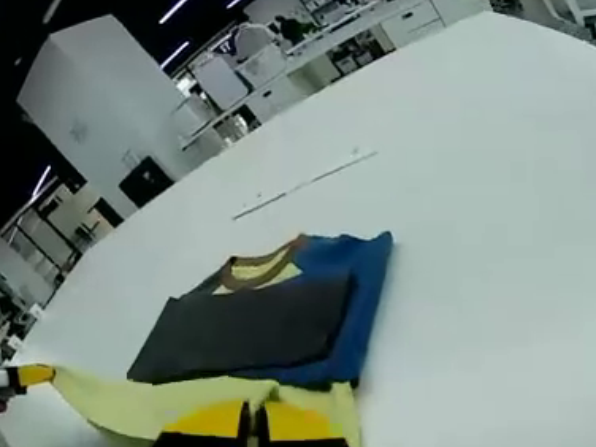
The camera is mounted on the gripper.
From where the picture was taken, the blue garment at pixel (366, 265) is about 31 cm away.
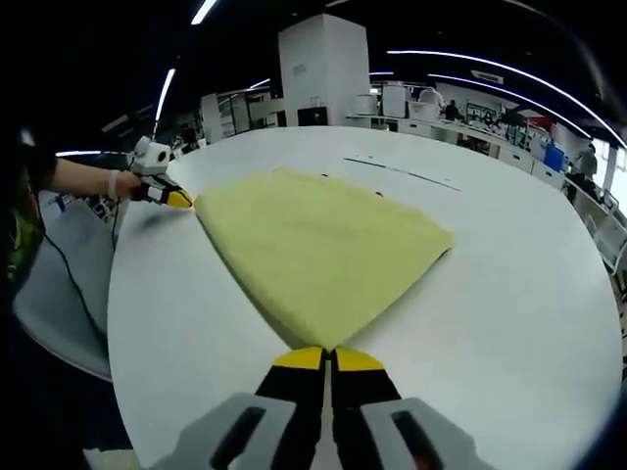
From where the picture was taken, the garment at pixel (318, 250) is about 19 cm away.
